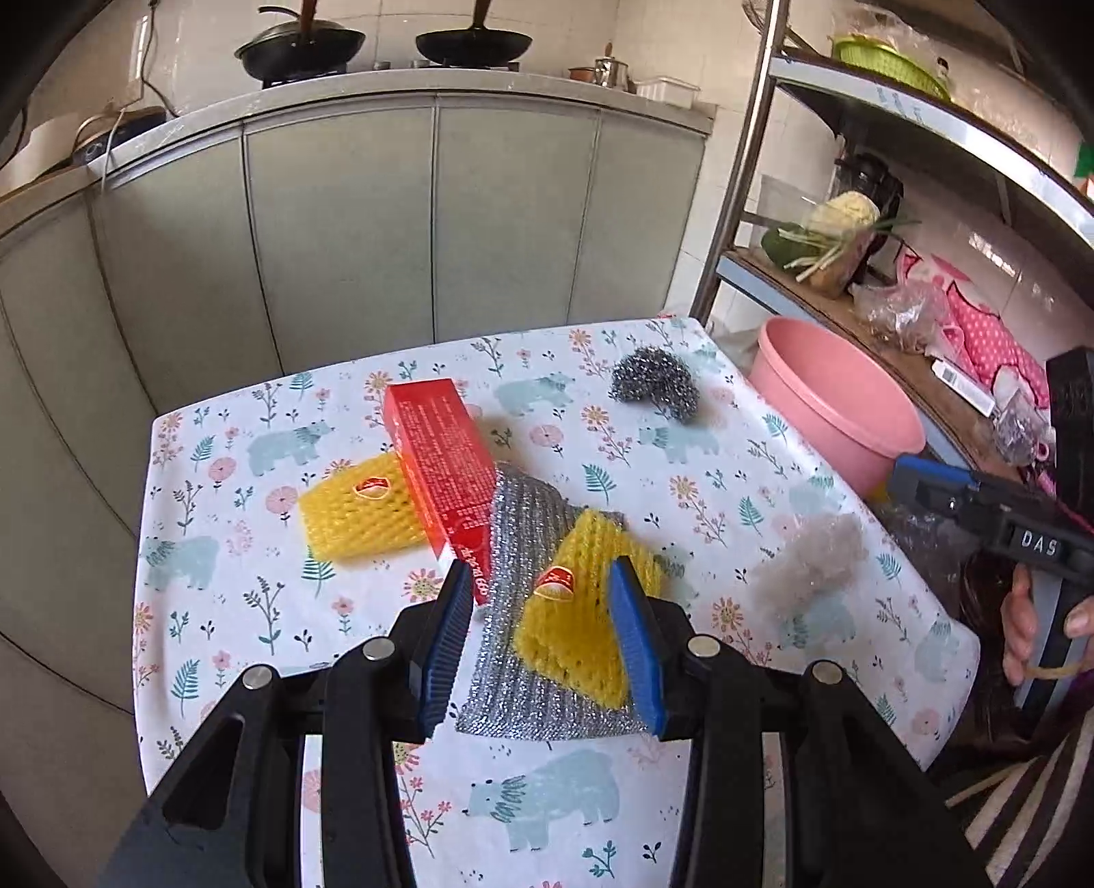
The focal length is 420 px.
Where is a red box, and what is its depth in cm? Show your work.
Location: (446, 460)
Opposite edges: (414, 502), (494, 473)
Size in the image = sqrt((494 - 414)^2 + (502 - 473)^2) = 85 px
Real size ≈ 4.4 cm
Distance = focal length * real size / size in the image = 420 * 4.4 / 85 = 21.7 cm
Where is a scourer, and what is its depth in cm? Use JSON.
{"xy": [355, 513], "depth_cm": 20.0}
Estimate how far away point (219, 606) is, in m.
0.168
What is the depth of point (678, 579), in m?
0.223
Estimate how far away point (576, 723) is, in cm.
15.1
